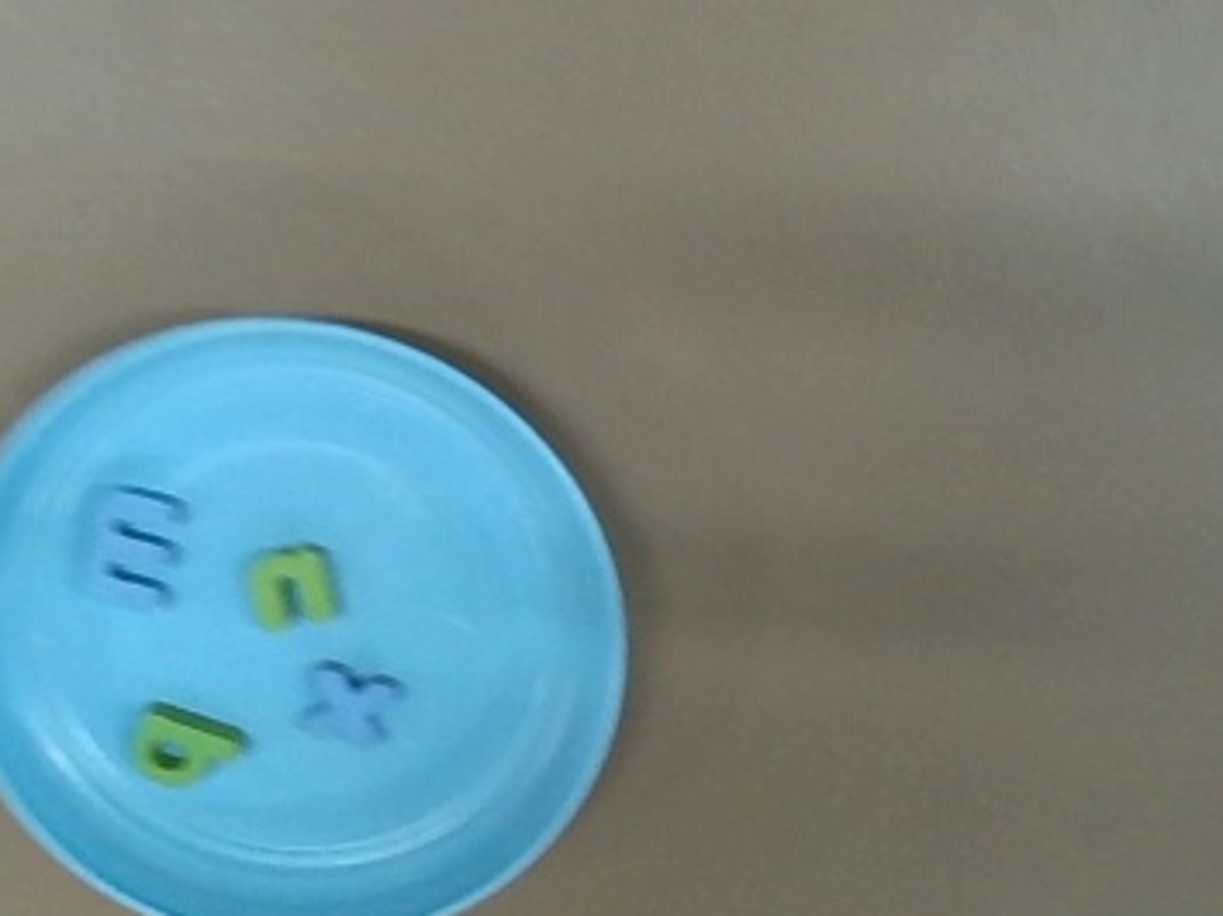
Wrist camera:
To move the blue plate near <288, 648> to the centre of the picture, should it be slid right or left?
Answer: Right
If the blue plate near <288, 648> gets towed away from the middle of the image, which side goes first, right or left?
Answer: Left
